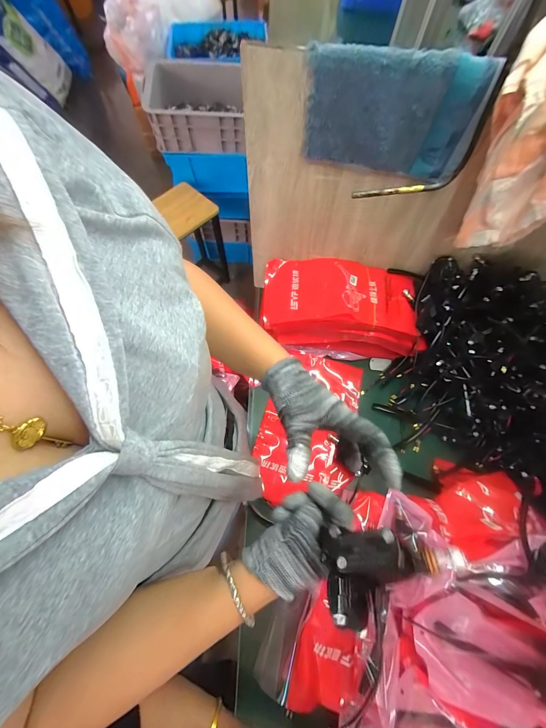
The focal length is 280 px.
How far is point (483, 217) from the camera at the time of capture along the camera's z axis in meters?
0.453

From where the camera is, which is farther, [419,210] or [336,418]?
[419,210]

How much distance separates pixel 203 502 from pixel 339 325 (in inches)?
16.53

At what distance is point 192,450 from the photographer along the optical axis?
216 millimetres

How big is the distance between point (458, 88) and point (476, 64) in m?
0.024

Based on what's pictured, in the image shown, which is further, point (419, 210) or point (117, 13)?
point (117, 13)

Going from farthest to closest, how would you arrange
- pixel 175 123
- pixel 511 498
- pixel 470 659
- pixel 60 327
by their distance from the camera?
pixel 175 123, pixel 511 498, pixel 470 659, pixel 60 327

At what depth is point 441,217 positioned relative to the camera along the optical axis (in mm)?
520

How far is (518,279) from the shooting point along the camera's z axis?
1.773ft

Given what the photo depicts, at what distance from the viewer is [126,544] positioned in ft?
0.577

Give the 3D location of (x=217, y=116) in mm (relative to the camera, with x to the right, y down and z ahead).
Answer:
(-199, -889, 1011)

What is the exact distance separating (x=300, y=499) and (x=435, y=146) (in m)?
0.516

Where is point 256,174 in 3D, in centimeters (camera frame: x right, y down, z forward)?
(-2.8, -32.2, 47.7)

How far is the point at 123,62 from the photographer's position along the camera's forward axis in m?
1.539

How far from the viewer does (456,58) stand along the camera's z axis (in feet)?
1.074

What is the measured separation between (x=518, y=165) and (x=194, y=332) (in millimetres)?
495

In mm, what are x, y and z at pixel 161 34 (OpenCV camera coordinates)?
(-599, -1770, 1512)

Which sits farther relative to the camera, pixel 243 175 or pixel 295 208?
pixel 243 175

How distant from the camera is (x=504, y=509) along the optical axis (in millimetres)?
490

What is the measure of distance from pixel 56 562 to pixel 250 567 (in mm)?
169

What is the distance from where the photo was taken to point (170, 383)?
19.6 centimetres

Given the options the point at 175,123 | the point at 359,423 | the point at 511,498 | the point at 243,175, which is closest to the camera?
the point at 359,423

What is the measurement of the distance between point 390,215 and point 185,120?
3.068 ft
